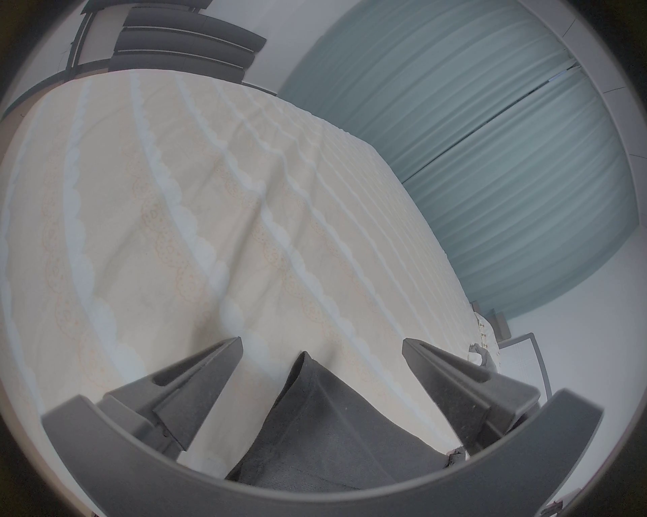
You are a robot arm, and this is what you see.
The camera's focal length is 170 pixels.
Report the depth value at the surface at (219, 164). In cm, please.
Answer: Somewhere near 15.1 centimetres.
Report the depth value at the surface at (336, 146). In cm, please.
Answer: Somewhere near 46.1 centimetres.
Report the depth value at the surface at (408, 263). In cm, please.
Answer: Somewhere near 38.6 centimetres.
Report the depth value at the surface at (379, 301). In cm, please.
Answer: Somewhere near 23.1 centimetres.
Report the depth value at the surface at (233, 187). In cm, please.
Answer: Somewhere near 15.1 centimetres.
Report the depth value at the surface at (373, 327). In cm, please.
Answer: Somewhere near 19.8 centimetres.
